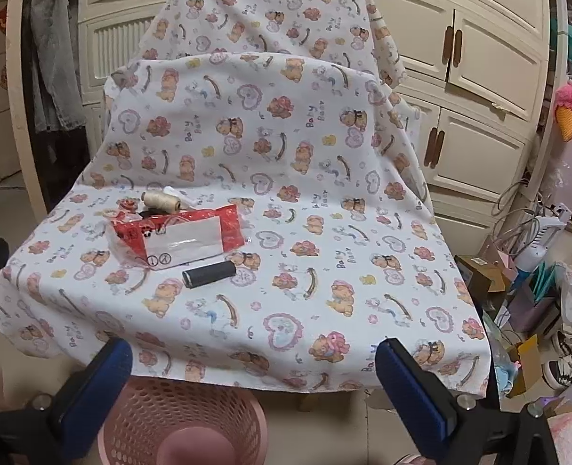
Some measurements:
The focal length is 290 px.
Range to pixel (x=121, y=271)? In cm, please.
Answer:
25.3 centimeters.
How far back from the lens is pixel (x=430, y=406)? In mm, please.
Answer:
It's roughly 65 millimeters from the lens.
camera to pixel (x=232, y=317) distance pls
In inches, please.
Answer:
I'd say 9.0 inches.
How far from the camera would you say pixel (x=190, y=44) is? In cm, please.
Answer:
Roughly 45.6 centimeters from the viewpoint.
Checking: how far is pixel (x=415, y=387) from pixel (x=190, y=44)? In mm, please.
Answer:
It comes to 607 millimeters.
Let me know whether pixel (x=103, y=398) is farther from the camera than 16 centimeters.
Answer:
no
